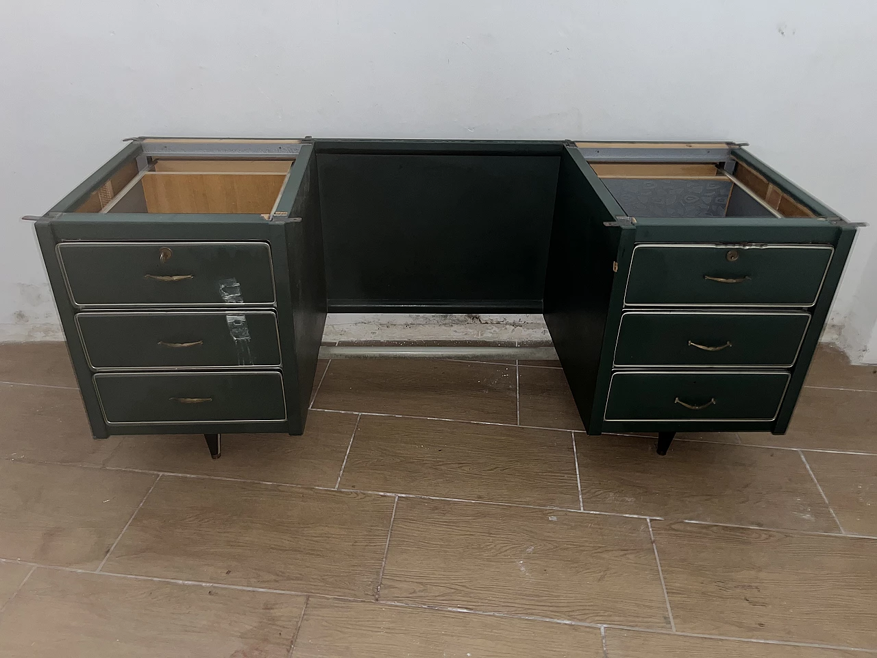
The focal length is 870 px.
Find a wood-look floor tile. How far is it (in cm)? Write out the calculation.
Location: (257, 537)
Opposite edges: (125, 532), (386, 542)
Size in pixels = √((386 - 125)² + (542 - 532)²) = 261 px
Physical size ≈ 55.9 cm
Depth = focal length × physical size / size in pixels = 870 × 55.9 / 261 = 186.3 cm
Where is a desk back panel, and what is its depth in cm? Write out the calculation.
Location: (436, 231)
Opposite edges: (323, 231), (550, 229)
Size in pixels = √((550 - 323)² + (231 - 229)²) = 227 px
Physical size ≈ 57.8 cm
Depth = focal length × physical size / size in pixels = 870 × 57.8 / 227 = 221.5 cm
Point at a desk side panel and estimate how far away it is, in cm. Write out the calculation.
Location: (581, 284)
Opposite edges: (575, 152), (588, 431)
Size in pixels = √((588 - 575)² + (431 - 152)²) = 279 px
Physical size ≈ 63.3 cm
Depth = focal length × physical size / size in pixels = 870 × 63.3 / 279 = 197.4 cm
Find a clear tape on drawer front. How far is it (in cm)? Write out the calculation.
Location: (237, 321)
Opposite edges: (227, 279), (246, 365)
Size in pixels = √((246 - 227)² + (365 - 279)²) = 88 px
Physical size ≈ 18.0 cm
Depth = focal length × physical size / size in pixels = 870 × 18.0 / 88 = 178.0 cm
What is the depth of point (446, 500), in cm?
196.7
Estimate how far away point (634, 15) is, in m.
2.049
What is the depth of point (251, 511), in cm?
192.8
